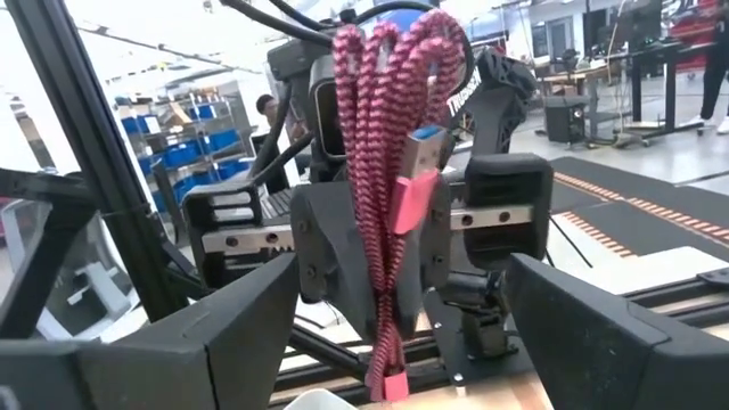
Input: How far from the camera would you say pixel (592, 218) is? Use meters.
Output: 2.578 m.
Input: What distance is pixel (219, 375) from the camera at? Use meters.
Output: 0.061 m.
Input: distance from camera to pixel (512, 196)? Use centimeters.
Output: 19.7 cm.
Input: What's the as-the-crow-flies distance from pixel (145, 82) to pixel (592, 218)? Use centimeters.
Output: 447.7 cm.
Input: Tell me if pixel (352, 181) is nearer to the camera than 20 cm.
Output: Yes.
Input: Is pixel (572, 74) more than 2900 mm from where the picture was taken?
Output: Yes.
